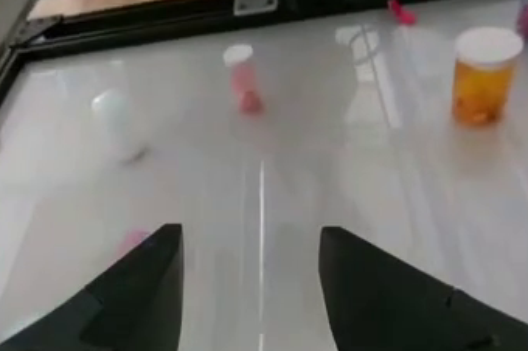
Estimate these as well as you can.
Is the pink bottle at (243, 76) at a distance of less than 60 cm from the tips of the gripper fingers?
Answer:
Yep
